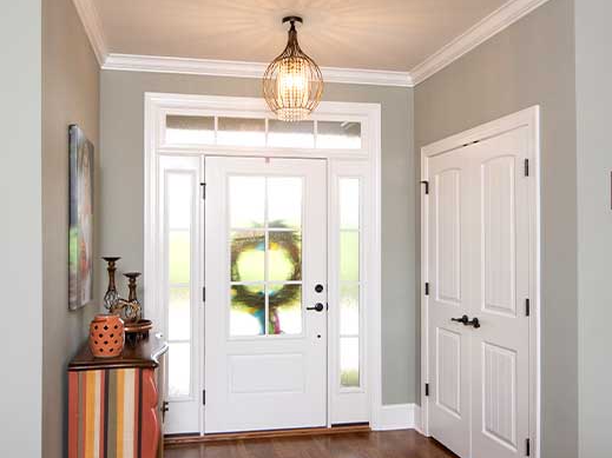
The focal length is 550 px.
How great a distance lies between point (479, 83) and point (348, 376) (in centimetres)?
228

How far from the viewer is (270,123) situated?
4.17 metres

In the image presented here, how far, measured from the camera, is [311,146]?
4222 millimetres

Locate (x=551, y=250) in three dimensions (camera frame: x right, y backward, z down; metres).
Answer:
(1.22, -2.82, 0.11)

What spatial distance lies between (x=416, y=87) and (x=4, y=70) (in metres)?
3.09

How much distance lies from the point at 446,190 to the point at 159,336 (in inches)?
84.4

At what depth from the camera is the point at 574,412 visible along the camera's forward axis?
262 cm

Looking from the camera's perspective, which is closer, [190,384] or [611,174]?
[611,174]

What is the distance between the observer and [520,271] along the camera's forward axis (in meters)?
3.03

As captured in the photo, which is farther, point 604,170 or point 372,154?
point 372,154

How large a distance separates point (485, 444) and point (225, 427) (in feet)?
5.87

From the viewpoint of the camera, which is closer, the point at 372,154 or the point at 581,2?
the point at 581,2

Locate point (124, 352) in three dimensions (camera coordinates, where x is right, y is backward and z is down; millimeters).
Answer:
(-891, -2640, 608)

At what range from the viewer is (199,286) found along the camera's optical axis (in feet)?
13.0

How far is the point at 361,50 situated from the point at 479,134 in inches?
39.9

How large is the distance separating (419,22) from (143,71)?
6.23 ft

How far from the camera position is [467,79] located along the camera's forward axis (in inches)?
143

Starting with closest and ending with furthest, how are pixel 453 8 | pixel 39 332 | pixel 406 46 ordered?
1. pixel 39 332
2. pixel 453 8
3. pixel 406 46

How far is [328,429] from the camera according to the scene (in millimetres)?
4114

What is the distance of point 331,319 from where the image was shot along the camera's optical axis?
4.19 metres

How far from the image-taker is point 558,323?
2746 millimetres

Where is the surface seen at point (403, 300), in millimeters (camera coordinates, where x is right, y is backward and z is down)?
(757, -4321, 562)

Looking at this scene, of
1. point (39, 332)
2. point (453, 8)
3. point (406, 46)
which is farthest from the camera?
point (406, 46)
